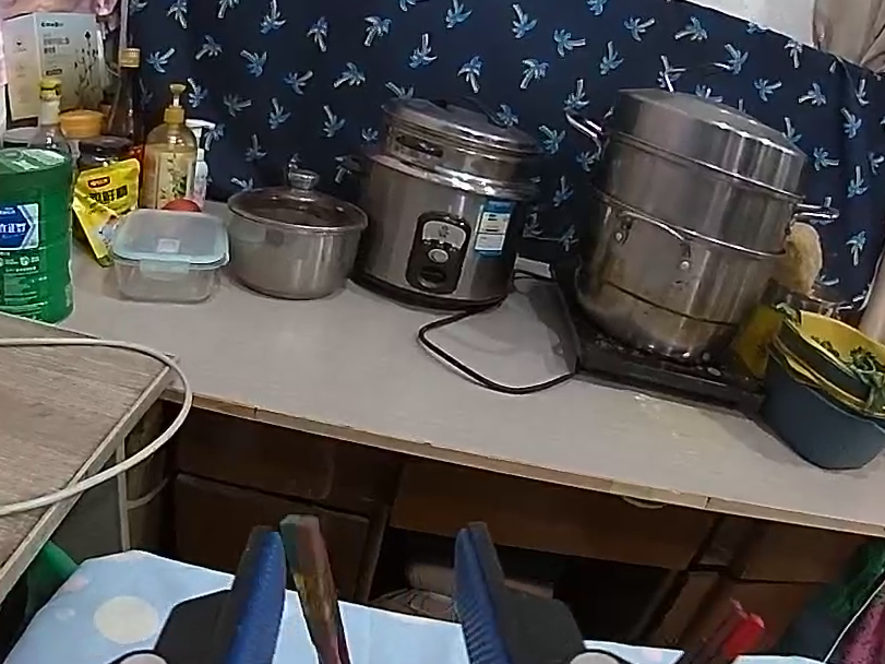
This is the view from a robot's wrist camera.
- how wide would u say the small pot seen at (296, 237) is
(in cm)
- 17.3 centimeters
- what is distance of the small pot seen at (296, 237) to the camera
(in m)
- 0.836 meters
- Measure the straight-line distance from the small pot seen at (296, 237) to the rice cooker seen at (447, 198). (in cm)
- 20.1 centimeters
